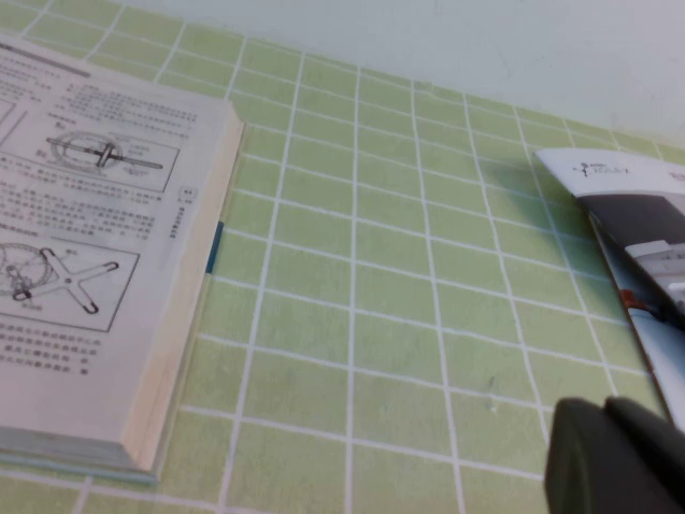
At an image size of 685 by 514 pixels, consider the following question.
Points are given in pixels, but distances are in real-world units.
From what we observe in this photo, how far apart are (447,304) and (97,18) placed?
0.323 metres

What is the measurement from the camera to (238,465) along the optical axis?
260 millimetres

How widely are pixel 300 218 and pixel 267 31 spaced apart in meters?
0.205

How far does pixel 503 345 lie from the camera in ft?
1.148

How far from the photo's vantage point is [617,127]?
576 mm

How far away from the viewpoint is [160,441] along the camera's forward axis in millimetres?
258

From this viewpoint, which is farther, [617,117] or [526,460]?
[617,117]

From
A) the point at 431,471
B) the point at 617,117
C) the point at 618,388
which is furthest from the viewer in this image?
the point at 617,117

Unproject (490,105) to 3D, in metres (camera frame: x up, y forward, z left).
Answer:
(0.126, 0.549, -0.123)

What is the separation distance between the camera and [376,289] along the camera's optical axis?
1.162 feet

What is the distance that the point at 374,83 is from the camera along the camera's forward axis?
0.521 meters

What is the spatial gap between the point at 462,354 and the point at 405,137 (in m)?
0.196

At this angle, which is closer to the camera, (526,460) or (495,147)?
(526,460)

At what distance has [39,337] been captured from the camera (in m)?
0.268

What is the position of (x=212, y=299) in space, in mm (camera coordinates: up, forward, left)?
(-21, 317, 63)

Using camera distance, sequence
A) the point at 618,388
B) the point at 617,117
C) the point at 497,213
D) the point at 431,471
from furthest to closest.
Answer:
the point at 617,117, the point at 497,213, the point at 618,388, the point at 431,471

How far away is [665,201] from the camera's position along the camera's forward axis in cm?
43.1

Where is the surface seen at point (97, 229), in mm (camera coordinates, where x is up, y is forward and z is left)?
(13, 323, 121)

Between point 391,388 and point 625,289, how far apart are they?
7.04 inches

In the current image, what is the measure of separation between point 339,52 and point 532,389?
1.036 ft

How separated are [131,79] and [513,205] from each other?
0.262m

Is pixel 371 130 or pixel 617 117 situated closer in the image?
pixel 371 130

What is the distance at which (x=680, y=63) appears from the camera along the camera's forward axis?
536 mm
